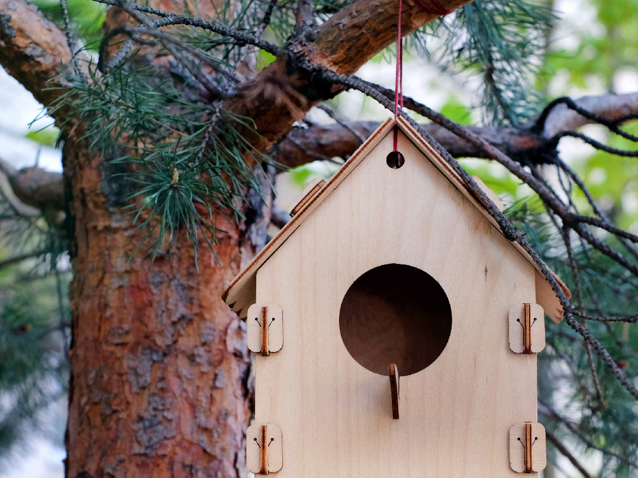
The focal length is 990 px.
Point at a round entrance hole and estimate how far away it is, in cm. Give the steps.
Pixel: (395, 319)
Edge pixels: (339, 325), (450, 313)
Size in the image = sqrt((450 - 339)^2 + (325 - 313)^2) = 112 px
Real size ≈ 6.9 cm
Depth = focal length * real size / size in the image = 990 * 6.9 / 112 = 61.0 cm
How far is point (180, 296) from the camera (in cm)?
65.2
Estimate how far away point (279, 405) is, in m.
0.52
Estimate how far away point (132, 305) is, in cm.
65.0
